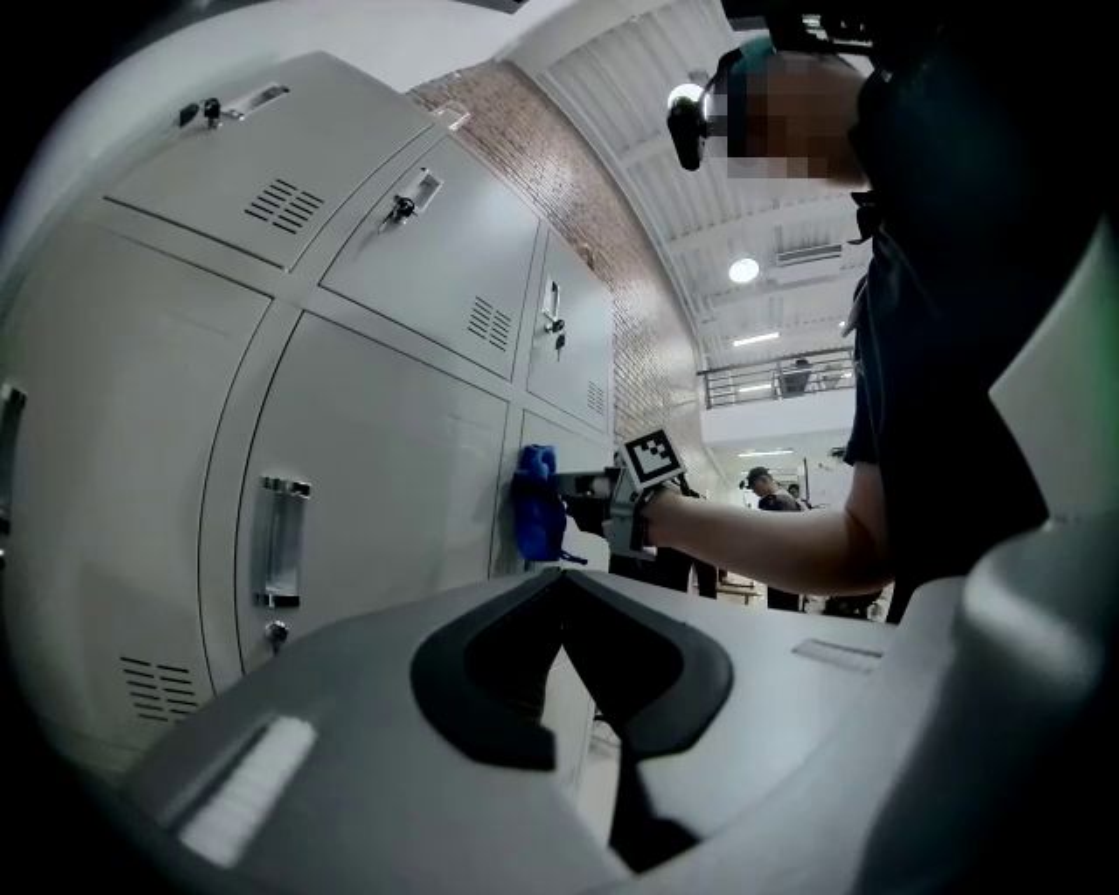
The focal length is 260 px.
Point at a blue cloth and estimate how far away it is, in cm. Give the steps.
Pixel: (535, 509)
Opposite edges: (514, 515), (563, 502)
Apparent size = √((563 - 514)² + (515 - 502)²) = 51 px
Real size ≈ 6.9 cm
Depth = focal length × real size / apparent size = 260 × 6.9 / 51 = 35.2 cm
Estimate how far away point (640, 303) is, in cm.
263.4
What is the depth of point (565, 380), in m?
0.484
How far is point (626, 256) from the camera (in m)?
2.541
